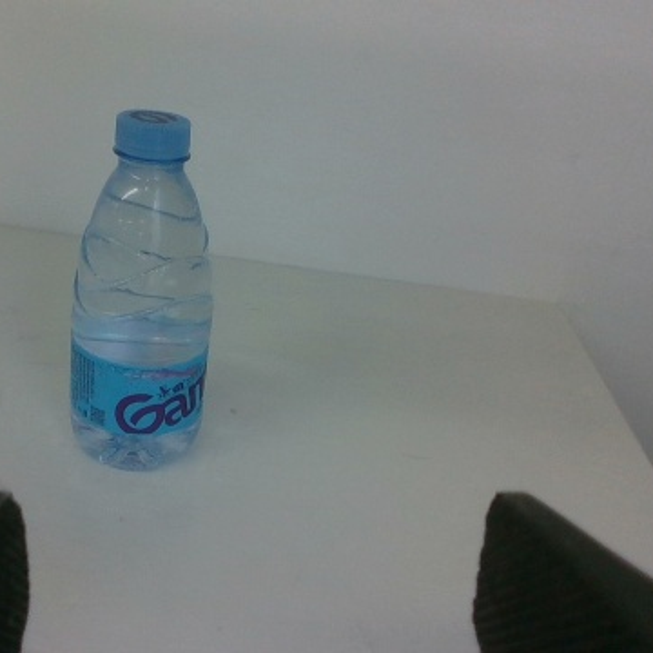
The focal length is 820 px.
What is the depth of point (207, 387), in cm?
49.3
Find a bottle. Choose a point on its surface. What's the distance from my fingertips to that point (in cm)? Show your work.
Where the fingertips would meet: at (260, 545), depth ≈ 11.9 cm
Bottle: at (140, 316), depth ≈ 36.6 cm
Ahead = object depth − fingertip depth = 36.6 − 11.9 = 24.7 cm
Right of the fingertips ≈ -4.0 cm
Down from the fingertips ≈ -3.6 cm
Distance = √(ahead² + right² + down²) = √(24.7² + (-4.0)² + (-3.6)²) = 25.3 cm
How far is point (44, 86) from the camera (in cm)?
62.2
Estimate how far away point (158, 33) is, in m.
0.60
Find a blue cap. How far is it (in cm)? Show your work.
Pixel: (153, 133)
Opposite edges: (116, 135), (189, 135)
Apparent size = 189 − 116 = 73 px
True size ≈ 3.1 cm
Distance = focal length × true size / apparent size = 820 × 3.1 / 73 = 34.8 cm
